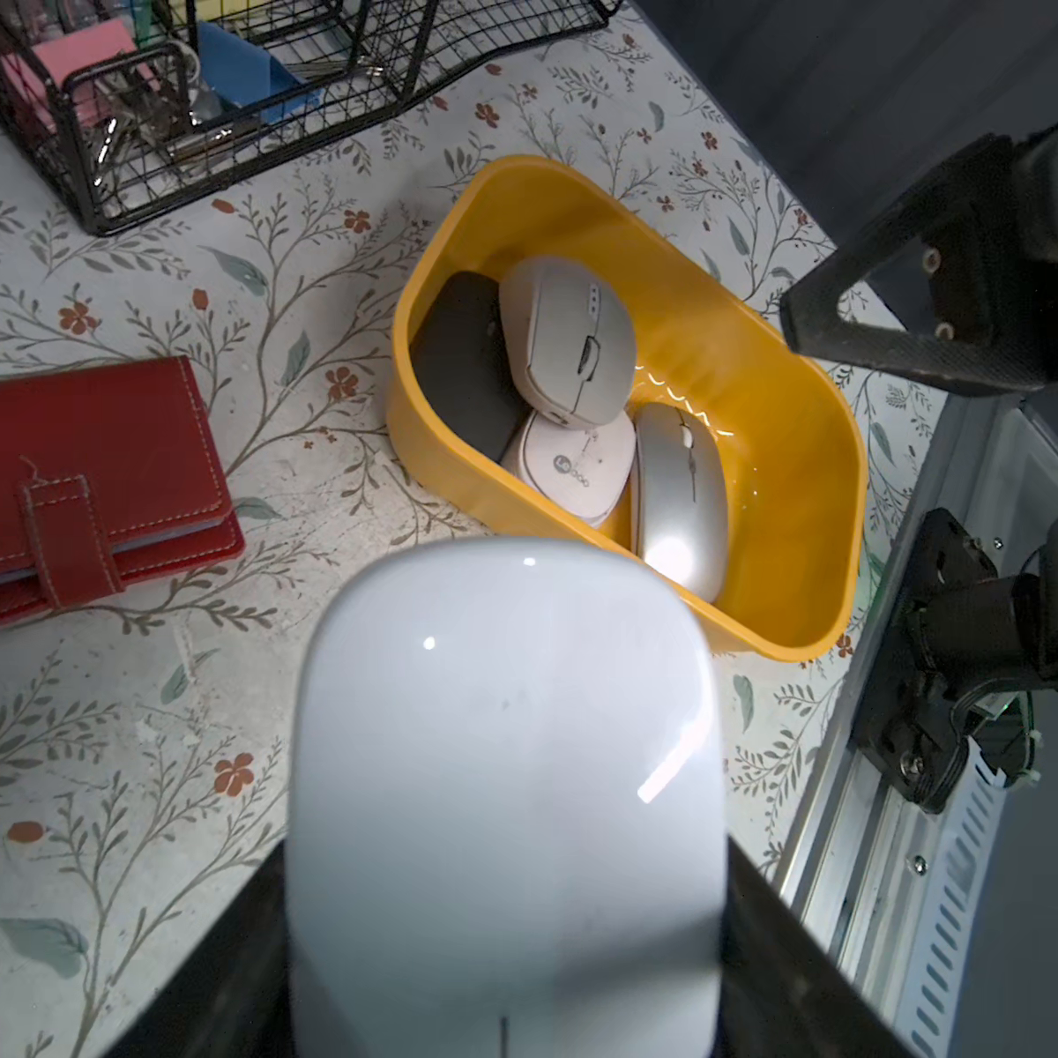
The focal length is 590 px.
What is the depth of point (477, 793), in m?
0.066
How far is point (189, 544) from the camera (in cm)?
22.5
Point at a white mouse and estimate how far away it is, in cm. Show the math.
Pixel: (507, 778)
Opposite edges: (289, 797), (724, 797)
Span in pixels = 724 - 289 = 435 px
Real span ~ 5.1 cm
Distance = focal length * real span / span in pixels = 590 * 5.1 / 435 = 6.9 cm
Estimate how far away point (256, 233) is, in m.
0.283
